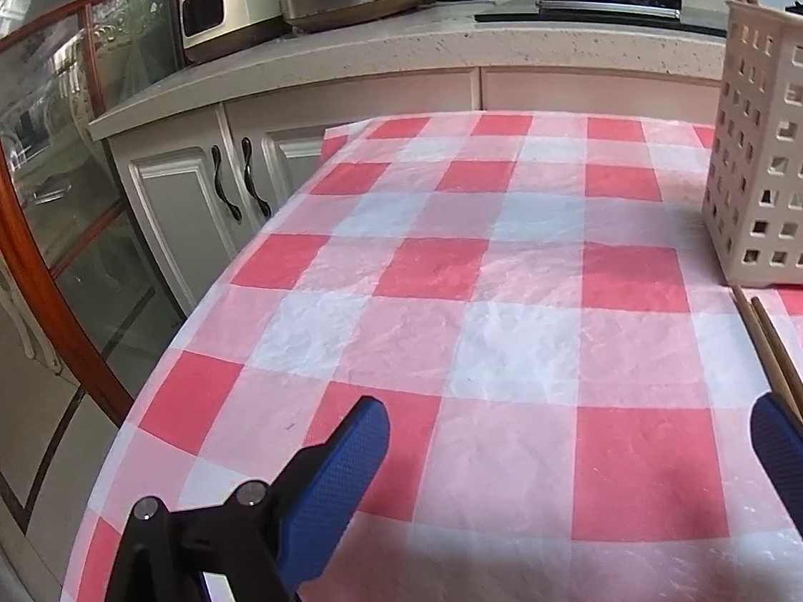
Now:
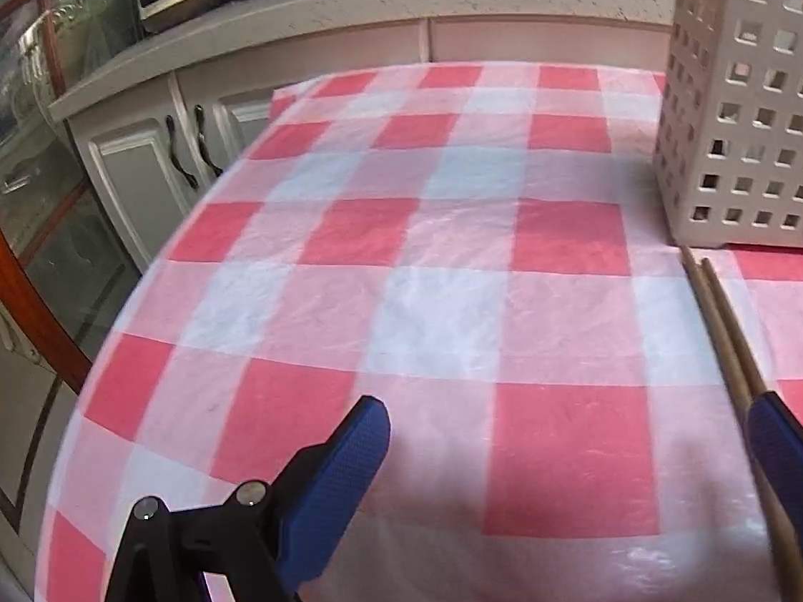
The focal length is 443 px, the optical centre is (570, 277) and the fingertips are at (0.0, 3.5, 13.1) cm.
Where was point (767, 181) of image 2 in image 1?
out of view
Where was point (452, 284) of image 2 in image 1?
[528, 319]
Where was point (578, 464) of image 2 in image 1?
[656, 477]
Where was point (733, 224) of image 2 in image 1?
[779, 265]
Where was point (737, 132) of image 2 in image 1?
[784, 183]
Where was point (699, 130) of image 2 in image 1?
[751, 181]
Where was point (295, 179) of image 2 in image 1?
[359, 216]
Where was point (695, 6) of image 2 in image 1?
[746, 68]
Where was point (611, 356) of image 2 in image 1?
[678, 383]
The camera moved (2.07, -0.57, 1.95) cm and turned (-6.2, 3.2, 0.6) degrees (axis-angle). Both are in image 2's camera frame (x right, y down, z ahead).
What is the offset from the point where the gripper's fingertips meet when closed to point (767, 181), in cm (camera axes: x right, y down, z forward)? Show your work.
Same point in image 1: out of view, so can't triangulate
Depth: about 18.9 cm
Right of the camera: about 9.2 cm
Down from the camera: about -4.4 cm
From the fingertips = (right, down, depth) - fingertips = (9.2, -4.4, 18.9) - (0.0, 3.5, 13.1) = (9.2, -7.9, 5.8) cm
Between the fingers? no
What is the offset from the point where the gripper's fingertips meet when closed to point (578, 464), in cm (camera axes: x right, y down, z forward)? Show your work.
Same point in image 1: (656, 477)
Lens distortion: too large to triangulate
Depth: about 13.9 cm
Right of the camera: about 0.3 cm
Down from the camera: about 6.3 cm
From the fingertips = (right, down, depth) - fingertips = (0.3, 6.3, 13.9) - (0.0, 3.5, 13.1) = (0.3, 2.8, 0.8) cm
Between the fingers? no
